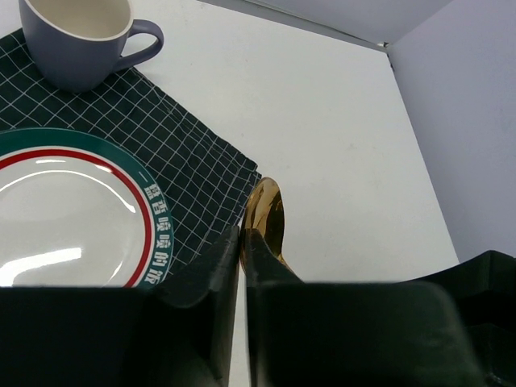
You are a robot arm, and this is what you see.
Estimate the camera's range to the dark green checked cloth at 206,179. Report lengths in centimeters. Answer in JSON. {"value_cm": 38.3}
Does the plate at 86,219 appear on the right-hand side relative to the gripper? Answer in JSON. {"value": false}
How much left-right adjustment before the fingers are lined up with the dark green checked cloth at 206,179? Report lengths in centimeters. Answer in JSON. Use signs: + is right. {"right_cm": -5.4}
